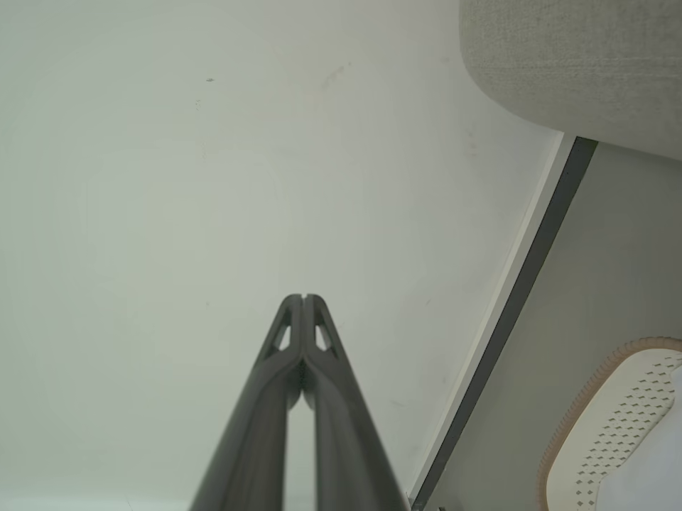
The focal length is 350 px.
Operator: Is the basket at pixel (621, 405) in excess of 0.6 metres from the lens?
Robot: nope
Operator: Distance between the basket at pixel (621, 405) and the spot at (141, 201) please
Robot: 0.688 metres
Operator: Can you tell me which is farther away, the spot at (141, 201) or the spot at (219, 301)?
Robot: Looks like the spot at (219, 301).
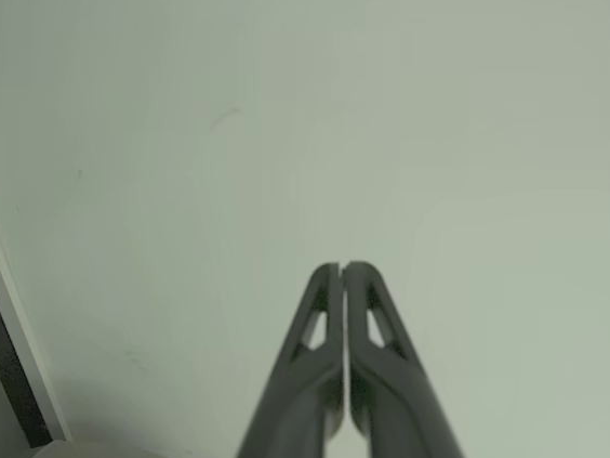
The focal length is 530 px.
Operator: Is the spot at (570, 96) in excess of 0.8 metres from the lens?
Robot: nope
Operator: Distance between the spot at (146, 70) and the spot at (342, 105) please
Robot: 0.206 metres
